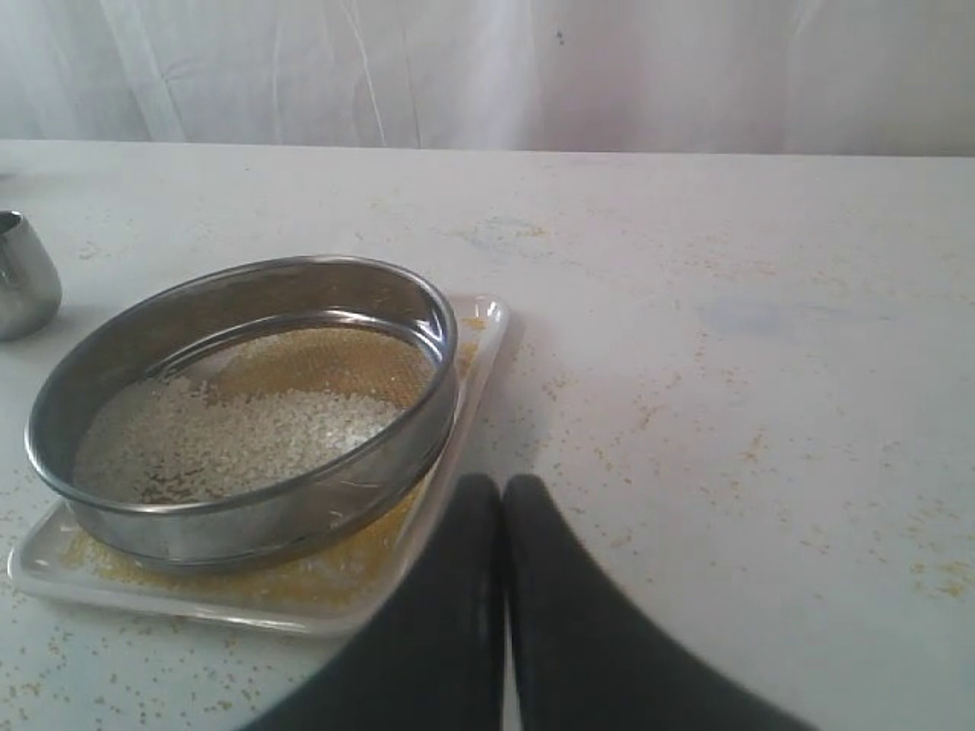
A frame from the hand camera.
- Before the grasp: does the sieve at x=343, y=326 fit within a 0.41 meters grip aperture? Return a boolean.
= true
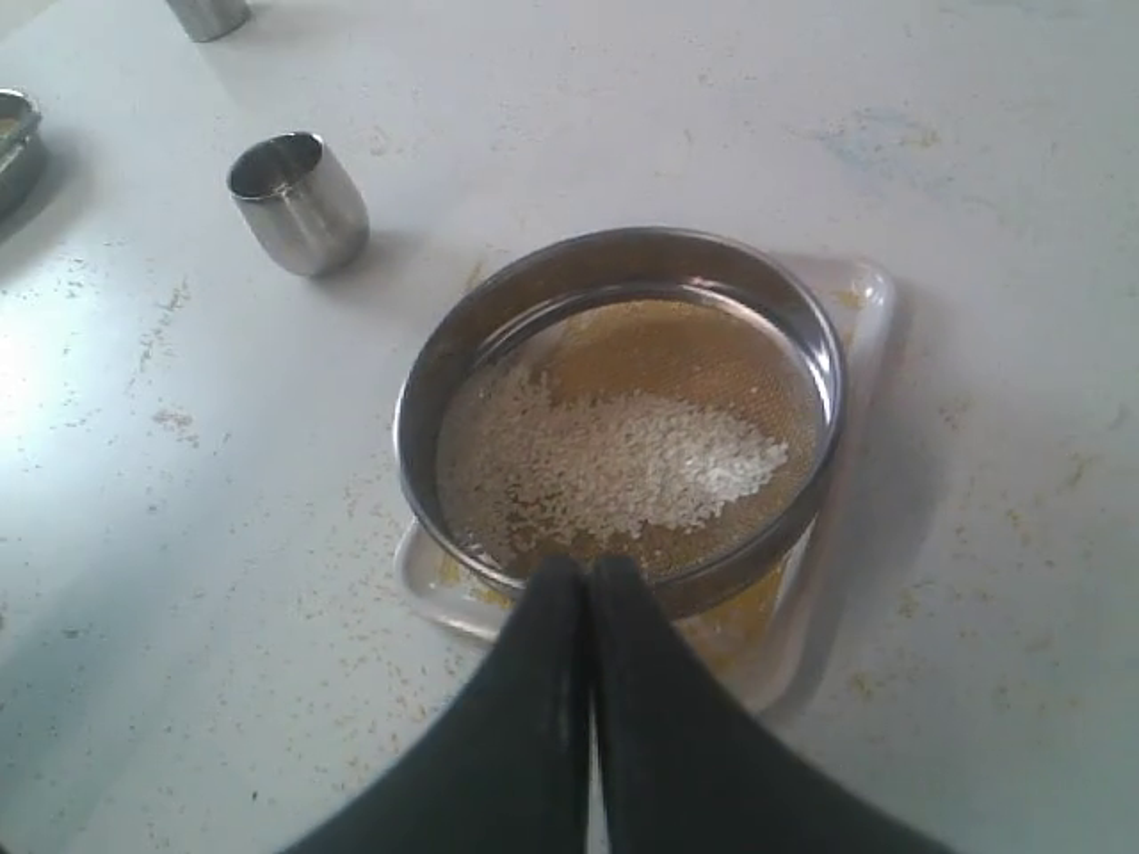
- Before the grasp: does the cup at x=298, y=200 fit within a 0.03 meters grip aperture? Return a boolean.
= false
